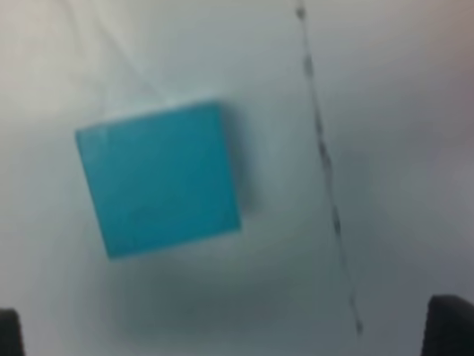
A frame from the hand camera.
Please find the distance between the blue cube and the gripper's fingertips. (Unit: millimetres)
=> 54 millimeters.
